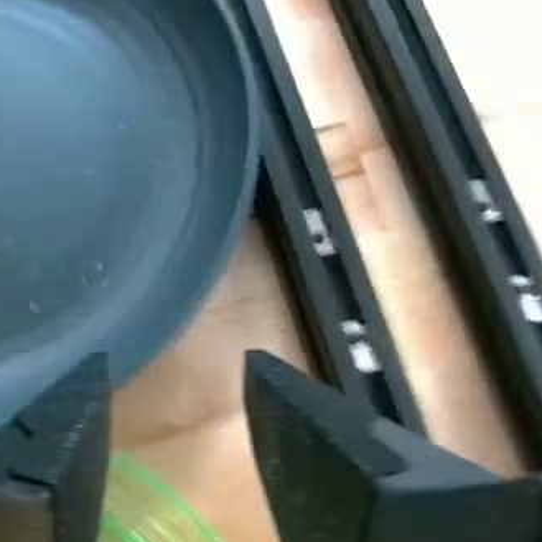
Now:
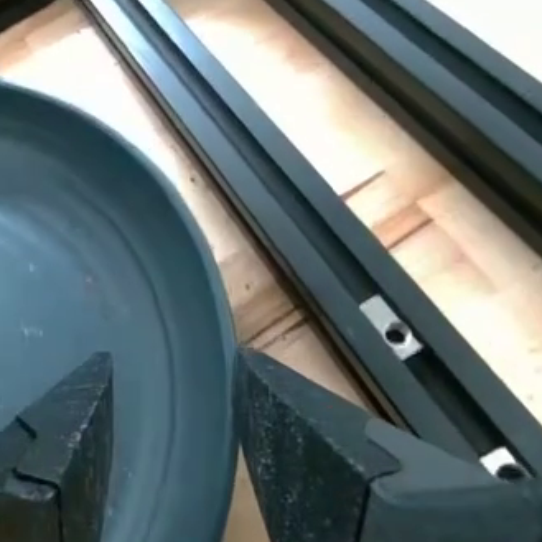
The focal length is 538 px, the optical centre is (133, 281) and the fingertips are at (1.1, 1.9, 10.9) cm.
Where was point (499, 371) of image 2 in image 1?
[373, 283]
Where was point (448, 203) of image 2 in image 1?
[378, 162]
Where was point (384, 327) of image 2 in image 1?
[314, 230]
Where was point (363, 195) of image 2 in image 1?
[326, 135]
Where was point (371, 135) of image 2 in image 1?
[344, 92]
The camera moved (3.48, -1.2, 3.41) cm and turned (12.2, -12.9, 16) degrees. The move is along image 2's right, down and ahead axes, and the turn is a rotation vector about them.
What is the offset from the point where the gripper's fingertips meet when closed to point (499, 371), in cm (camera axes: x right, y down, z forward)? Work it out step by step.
Same point in image 1: (373, 283)
Lens distortion: small
Corrected for the turn = (373, 283) rotated by (-12.2, 12.9, -16) degrees = (547, 311)
Shift in y = 311 - 371 = -60 px
Pixels from centre = 311 - 281 = 30 px
Depth = (focal length * move down - pixels from centre * move ahead) / shift = (538 * (-1.2) - 30 * 3.41) / (-60) = (-645.6 - 102.3) / (-60) = -747.9 / (-60) = 12.5 cm
Right of the camera = (x - centre x) * depth / focal length = (499 - 133) * 12.5 / 538 = 8.5 cm
Down from the camera = (y - centre y) * depth / focal length = (371 - 281) * 12.5 / 538 = 2.1 cm
From the fingertips = (right, down, depth) - fingertips = (8.5, 2.1, 12.5) - (1.1, 1.9, 10.9) = (7.4, 0.2, 1.6) cm
Is that point where the fingertips would close? no
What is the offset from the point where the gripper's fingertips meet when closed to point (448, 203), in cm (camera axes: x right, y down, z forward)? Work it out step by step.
Same point in image 1: (378, 162)
Lens distortion: small
Corrected for the turn = (378, 162) rotated by (-12.2, 12.9, -16) degrees = (496, 184)
Shift in x = 496 - 448 = 48 px
Pixels from centre = 496 - 133 = 363 px
Depth = (focal length * move right - pixels from centre * move ahead) / shift = (538 * 3.48 - 363 * 3.41) / 48 = (1872.24 - 1237.83) / 48 = 634.41 / 48 = 13.2 cm
Right of the camera = (x - centre x) * depth / focal length = (448 - 133) * 13.2 / 538 = 7.7 cm
Down from the camera = (y - centre y) * depth / focal length = (203 - 281) * 13.2 / 538 = -1.9 cm
From the fingertips = (right, down, depth) - fingertips = (7.7, -1.9, 13.2) - (1.1, 1.9, 10.9) = (6.6, -3.8, 2.3) cm
Is that point where the fingertips would close? no
